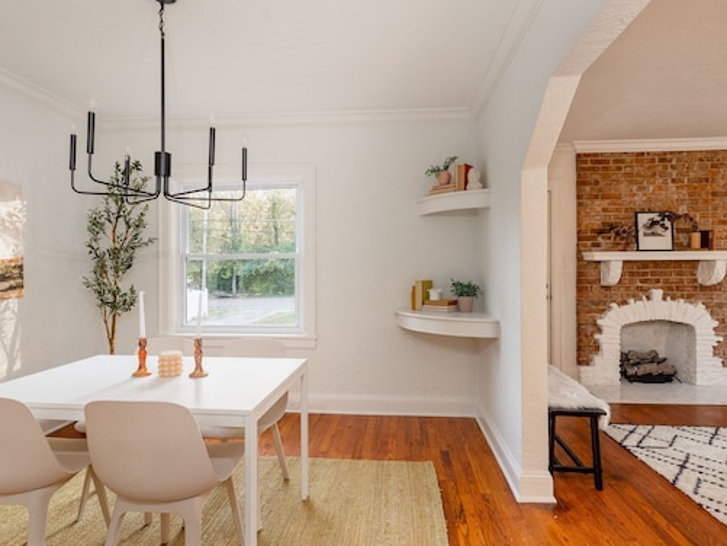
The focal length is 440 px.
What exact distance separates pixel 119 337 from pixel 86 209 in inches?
44.4

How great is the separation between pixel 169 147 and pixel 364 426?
288 centimetres

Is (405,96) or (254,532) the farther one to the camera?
(405,96)

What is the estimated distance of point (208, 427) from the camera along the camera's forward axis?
7.20 feet

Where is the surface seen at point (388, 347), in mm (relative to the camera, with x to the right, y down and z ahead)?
(208, 628, 3681)

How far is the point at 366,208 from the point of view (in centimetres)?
370

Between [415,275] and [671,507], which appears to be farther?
[415,275]

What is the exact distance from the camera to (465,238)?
363cm

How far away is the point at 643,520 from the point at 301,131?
3452 millimetres

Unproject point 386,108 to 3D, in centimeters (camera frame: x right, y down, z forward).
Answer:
(19, -131, 353)

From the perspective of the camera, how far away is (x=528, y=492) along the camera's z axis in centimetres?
231

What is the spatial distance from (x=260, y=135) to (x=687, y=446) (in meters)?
3.96

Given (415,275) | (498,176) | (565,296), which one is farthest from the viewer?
(565,296)

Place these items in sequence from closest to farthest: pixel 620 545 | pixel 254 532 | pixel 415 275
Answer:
1. pixel 254 532
2. pixel 620 545
3. pixel 415 275

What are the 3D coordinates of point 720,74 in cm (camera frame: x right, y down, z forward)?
(236, -131, 292)

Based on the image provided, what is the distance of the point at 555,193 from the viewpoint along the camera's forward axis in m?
4.43

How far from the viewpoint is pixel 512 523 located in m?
2.11

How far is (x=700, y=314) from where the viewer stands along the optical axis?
4410 mm

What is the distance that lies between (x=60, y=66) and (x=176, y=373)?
2.25 meters

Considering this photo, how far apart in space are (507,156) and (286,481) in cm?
231

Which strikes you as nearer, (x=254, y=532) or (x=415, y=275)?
(x=254, y=532)

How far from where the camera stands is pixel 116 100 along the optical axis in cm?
340

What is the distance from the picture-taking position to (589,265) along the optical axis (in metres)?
4.46
